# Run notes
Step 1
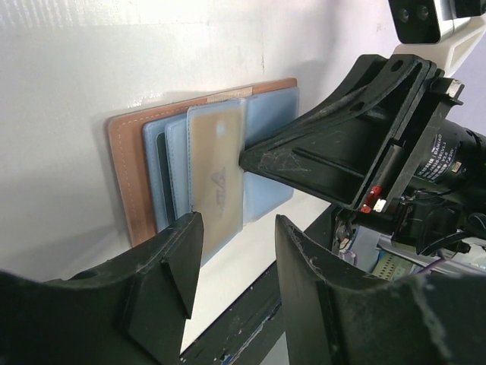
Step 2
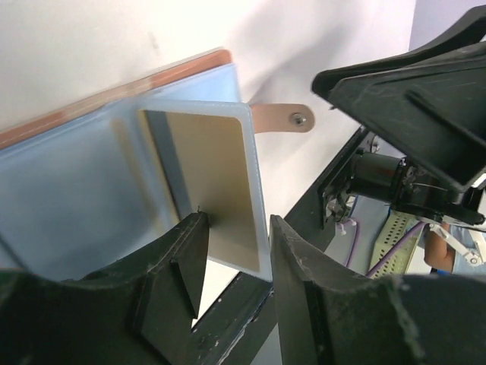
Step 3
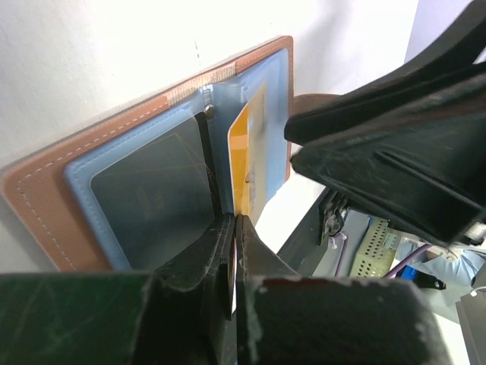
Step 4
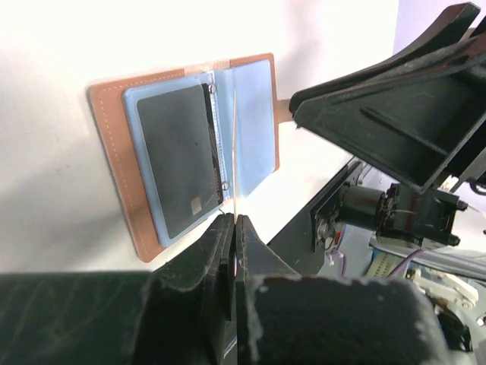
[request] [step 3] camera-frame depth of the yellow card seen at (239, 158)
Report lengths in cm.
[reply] The yellow card seen at (239, 158) sits about 14.1 cm away.
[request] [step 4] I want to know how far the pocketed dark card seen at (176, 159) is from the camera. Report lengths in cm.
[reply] The camera is 18.0 cm from the pocketed dark card seen at (176, 159).
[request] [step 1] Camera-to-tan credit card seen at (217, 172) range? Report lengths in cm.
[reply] The camera is 18.3 cm from the tan credit card seen at (217, 172).
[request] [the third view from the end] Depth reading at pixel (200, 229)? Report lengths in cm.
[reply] Close to 12.5 cm.
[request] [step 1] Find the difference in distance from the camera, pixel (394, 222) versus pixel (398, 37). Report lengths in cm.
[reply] Depth difference is 21.0 cm.
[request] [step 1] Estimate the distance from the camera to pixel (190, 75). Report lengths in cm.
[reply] Roughly 15.6 cm from the viewpoint.
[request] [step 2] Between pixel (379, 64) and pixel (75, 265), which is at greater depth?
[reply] The farther one is pixel (379, 64).
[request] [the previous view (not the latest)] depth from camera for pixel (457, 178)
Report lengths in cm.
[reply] Around 13.0 cm.
